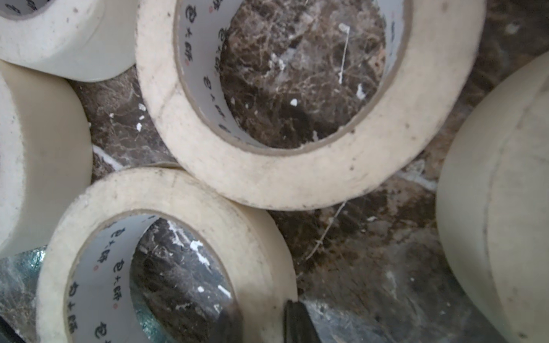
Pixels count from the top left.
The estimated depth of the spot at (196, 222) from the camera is 0.095m.
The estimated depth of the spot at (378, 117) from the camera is 0.080m.
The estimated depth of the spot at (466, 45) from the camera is 0.074m.
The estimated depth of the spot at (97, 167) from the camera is 0.154m.
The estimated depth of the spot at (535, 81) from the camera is 0.074m.
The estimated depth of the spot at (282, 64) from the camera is 0.122m.
